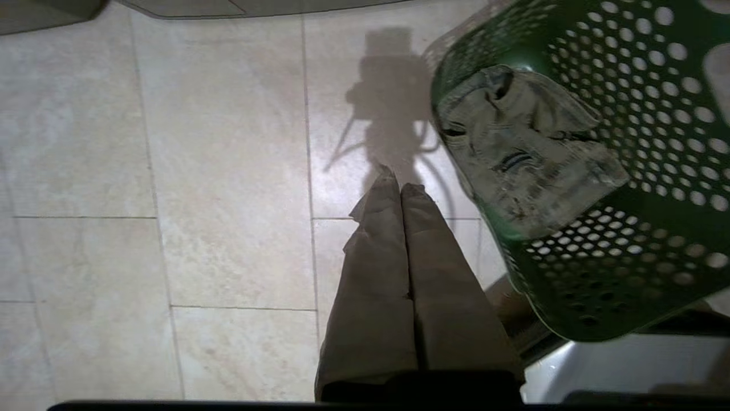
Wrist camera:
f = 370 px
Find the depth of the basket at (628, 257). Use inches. 19.8 in.
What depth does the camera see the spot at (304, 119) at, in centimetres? 70.3 cm.
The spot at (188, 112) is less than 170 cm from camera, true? Yes.
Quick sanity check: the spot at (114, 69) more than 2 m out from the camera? No.
